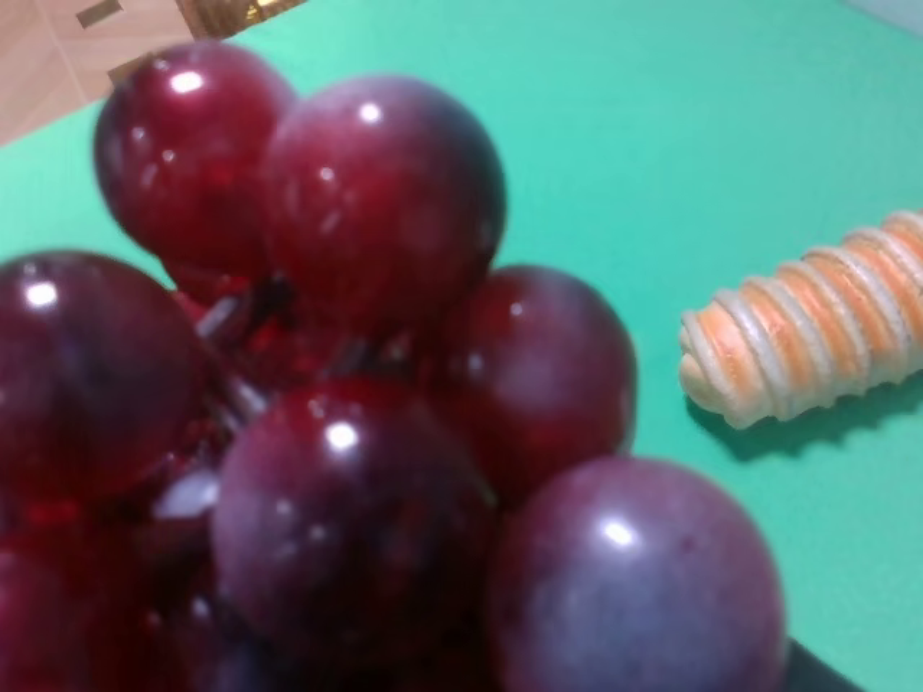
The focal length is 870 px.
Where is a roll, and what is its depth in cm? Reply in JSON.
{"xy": [815, 339], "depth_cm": 31.8}
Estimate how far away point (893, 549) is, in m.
0.301
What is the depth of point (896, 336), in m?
0.318
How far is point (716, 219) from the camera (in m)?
0.417
